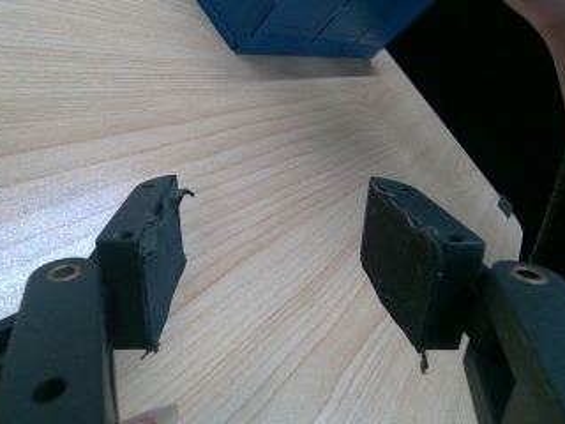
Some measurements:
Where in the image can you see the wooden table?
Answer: <52, 106>
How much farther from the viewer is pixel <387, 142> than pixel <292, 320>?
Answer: About 189 mm.
